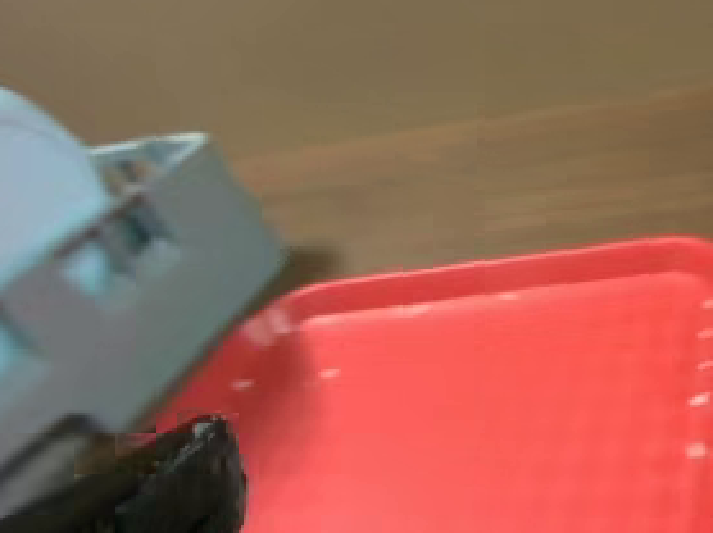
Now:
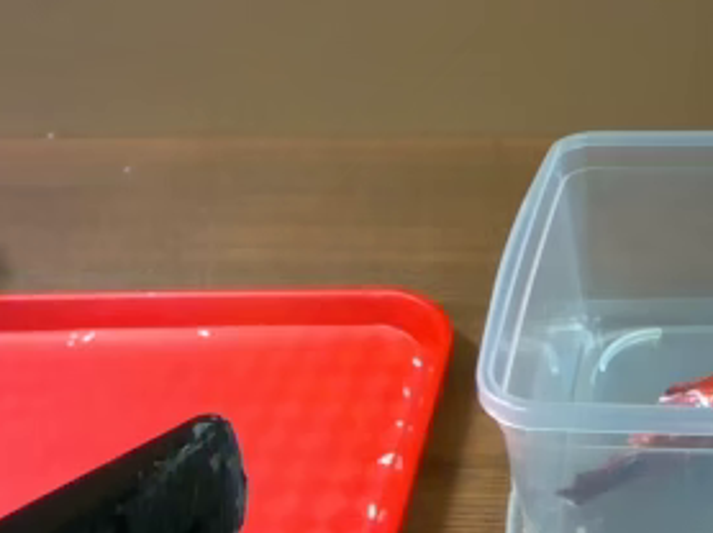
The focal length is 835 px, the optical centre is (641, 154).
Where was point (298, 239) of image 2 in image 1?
[577, 201]
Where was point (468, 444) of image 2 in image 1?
out of view
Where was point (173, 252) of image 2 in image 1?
[471, 227]
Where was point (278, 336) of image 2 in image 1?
[577, 293]
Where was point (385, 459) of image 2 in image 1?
[698, 400]
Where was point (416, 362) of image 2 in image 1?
[711, 303]
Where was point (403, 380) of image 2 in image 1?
[700, 322]
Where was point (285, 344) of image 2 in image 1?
[585, 299]
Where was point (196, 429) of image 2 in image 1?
on the gripper
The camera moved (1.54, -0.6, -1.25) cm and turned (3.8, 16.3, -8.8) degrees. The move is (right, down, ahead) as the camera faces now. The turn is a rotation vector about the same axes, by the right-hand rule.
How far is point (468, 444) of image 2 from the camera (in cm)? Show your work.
Same point in image 1: out of view, so can't triangulate
Estimated depth ≈ 35.5 cm
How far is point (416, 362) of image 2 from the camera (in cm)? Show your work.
Same point in image 1: (711, 303)
Lens distortion: small
Corrected for the turn = (711, 303) rotated by (-3.8, -16.3, 8.8) degrees = (442, 355)
Disparity in x = 442 − 416 = 26 px
Pixels from centre = 442 − 641 = -199 px
Depth = (focal length × move right − pixels from centre × move ahead) / disparity = (835 × 1.54 − (-199) × (-1.25)) / 26 = (1285.9 − 248.75) / 26 = 1037.15 / 26 = 39.9 cm
